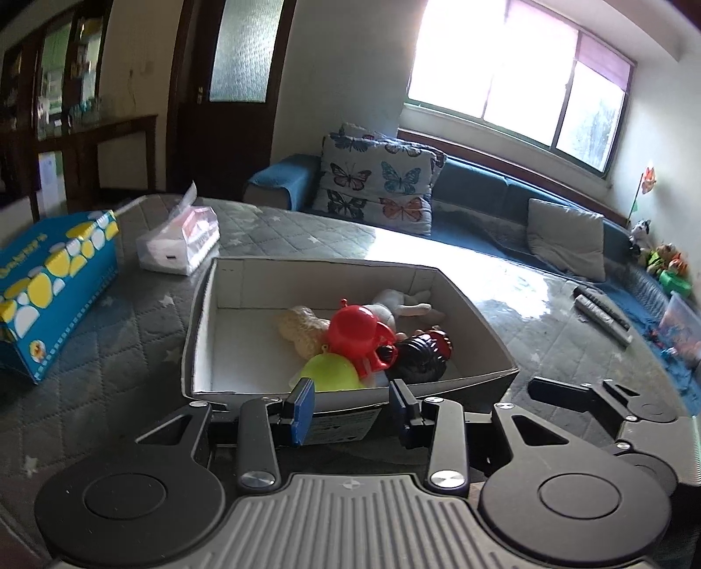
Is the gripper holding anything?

No, its jaws are open and nothing is held between them.

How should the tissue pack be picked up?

Grip it gently by the sides so the soft pack isn't crushed.

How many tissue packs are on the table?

Just one.

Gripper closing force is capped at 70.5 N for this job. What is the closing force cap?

The closing force is capped at 70.5 N.

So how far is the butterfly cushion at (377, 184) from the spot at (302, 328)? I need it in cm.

143.3 centimeters

